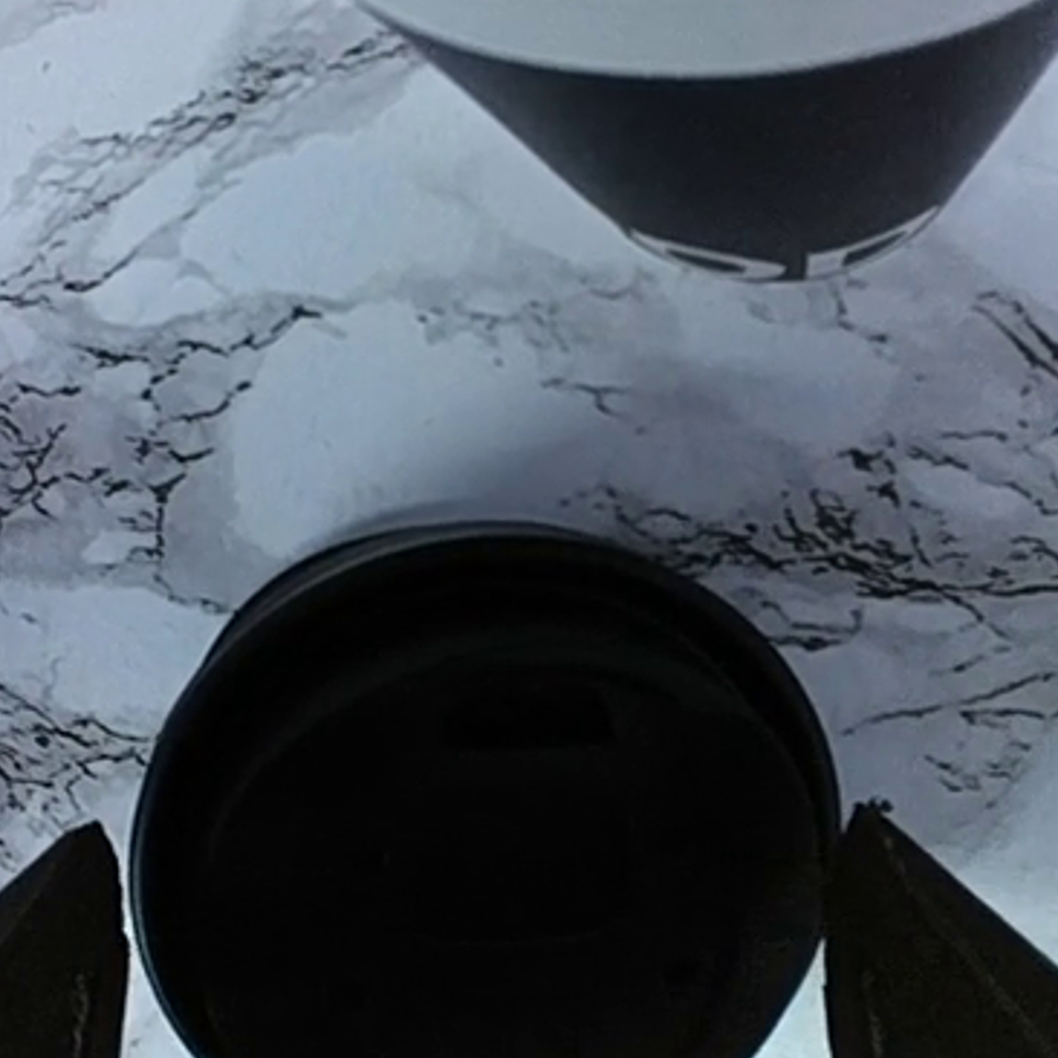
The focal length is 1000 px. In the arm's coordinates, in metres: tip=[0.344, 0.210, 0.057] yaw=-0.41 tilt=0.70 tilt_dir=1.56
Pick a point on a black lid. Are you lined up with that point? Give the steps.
Black lid: pixel (492, 816)
Going straight down, the gripper lands at: (476, 888)
Gap right in the image ~ 0.004 m
Gap up in the image ~ 0.009 m
Image right, in the arm's axes = (cos(yaw), sin(yaw)) = (cos(-0.41), sin(-0.41)) = (0.917, -0.399)
Image up, in the arm's axes = (-sin(yaw), cos(yaw)) = (0.399, 0.917)
Move = gap right * image right + gap up * image up = 0.004 * (0.917, -0.399) + 0.009 * (0.399, 0.917) = (0.007, 0.007) m
Goal = tip + move = (0.344, 0.210) + (0.007, 0.007) = (0.351, 0.217) m
Distance to move = sqrt(0.007**2 + 0.007**2) = 0.010 m
Lined up (within 0.02 m)? 0.010 < 0.02, so yes
